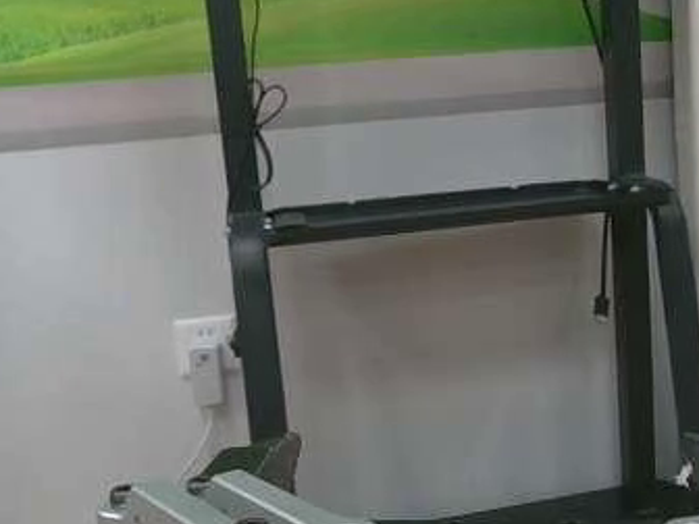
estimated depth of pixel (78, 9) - 1138 mm
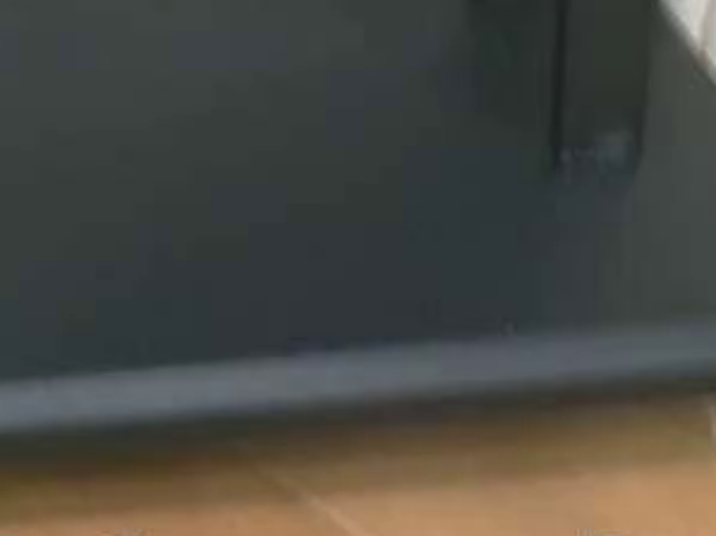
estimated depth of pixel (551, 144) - 460 mm
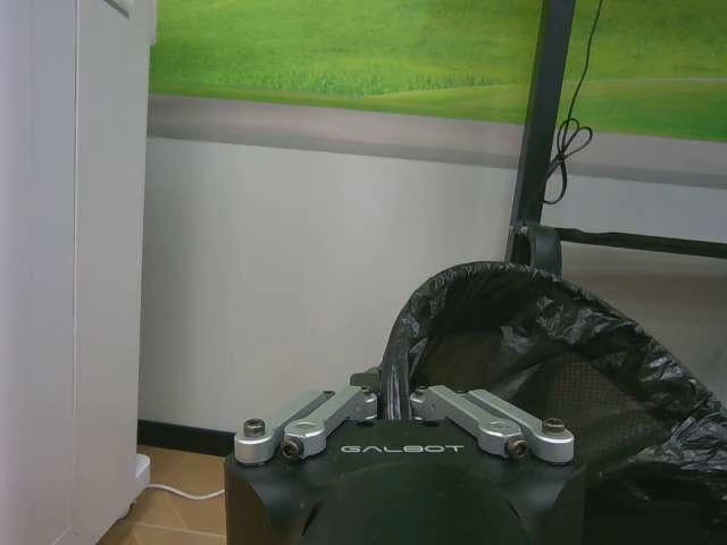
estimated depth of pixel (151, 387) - 1007 mm
